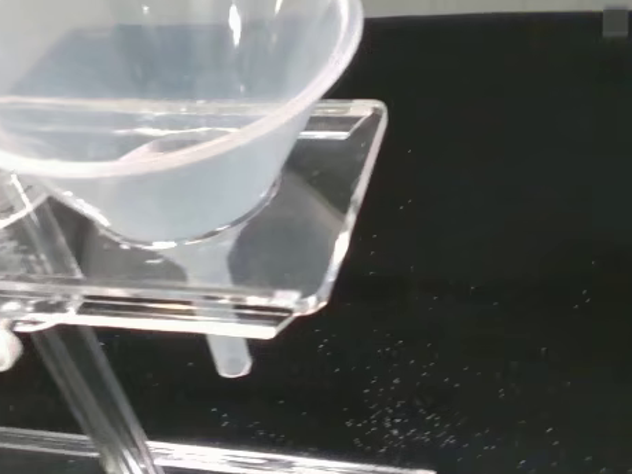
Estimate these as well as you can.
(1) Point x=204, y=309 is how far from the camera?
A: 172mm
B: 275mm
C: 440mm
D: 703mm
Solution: A
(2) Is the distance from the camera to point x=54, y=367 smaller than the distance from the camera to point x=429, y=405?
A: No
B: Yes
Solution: B
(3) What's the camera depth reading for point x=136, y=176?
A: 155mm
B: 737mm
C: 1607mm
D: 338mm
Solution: A
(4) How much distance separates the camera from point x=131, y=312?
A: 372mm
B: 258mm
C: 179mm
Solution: C
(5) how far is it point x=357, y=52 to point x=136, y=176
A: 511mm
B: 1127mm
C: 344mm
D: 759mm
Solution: A
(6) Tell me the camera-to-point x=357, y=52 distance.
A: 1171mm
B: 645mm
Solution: B
